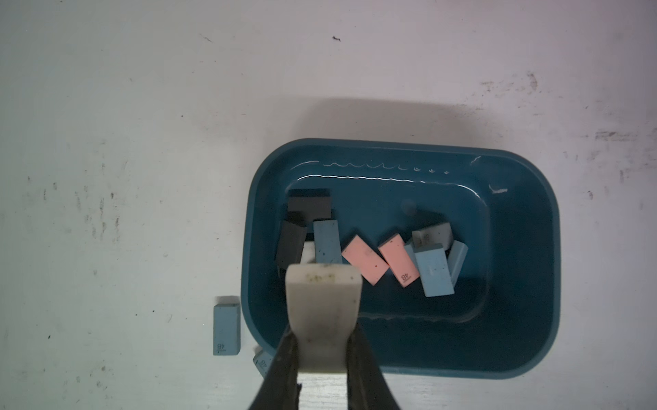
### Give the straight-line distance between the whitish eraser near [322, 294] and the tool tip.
Estimated at 1.1 inches.

